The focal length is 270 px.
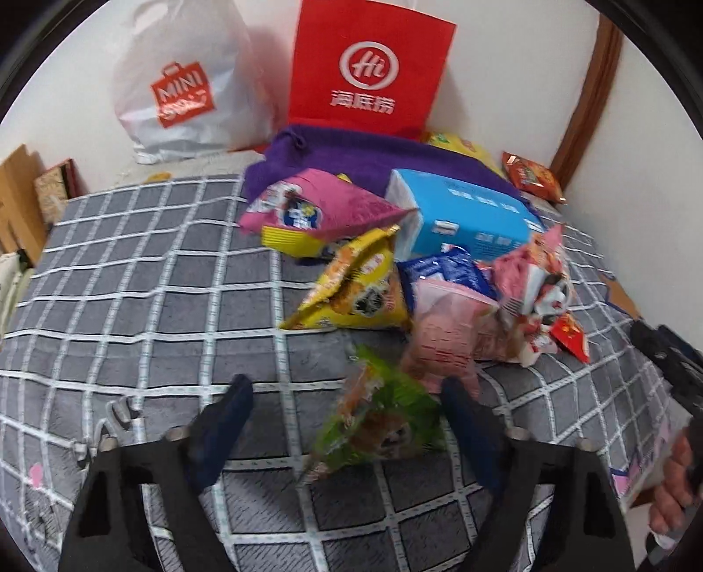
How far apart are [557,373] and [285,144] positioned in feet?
1.19

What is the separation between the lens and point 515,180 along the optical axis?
0.47 m

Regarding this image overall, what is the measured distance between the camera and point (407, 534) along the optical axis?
0.309 feet

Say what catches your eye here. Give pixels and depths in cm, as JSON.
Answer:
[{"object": "blurred green snack packet", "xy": [380, 423], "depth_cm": 9.6}, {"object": "checked bed cover", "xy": [154, 282], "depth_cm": 16.3}]

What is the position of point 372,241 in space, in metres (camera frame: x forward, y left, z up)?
(0.120, -0.012, 0.029)

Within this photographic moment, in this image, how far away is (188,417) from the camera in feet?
0.36

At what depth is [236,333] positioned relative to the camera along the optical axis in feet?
0.50

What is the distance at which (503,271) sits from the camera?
0.15 m

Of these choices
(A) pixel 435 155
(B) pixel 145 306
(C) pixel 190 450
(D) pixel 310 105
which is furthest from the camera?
(A) pixel 435 155

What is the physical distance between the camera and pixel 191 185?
0.793 feet

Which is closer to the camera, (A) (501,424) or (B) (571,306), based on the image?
(A) (501,424)

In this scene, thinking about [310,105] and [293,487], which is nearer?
[293,487]

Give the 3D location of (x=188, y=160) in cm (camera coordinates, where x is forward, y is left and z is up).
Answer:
(31.3, 23.9, 21.9)

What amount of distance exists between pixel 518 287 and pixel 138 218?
329 millimetres

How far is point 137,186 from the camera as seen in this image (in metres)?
0.22

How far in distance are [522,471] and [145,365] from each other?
0.590 ft

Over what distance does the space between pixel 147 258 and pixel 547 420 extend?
1.068 feet

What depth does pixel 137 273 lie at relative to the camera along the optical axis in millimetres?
166
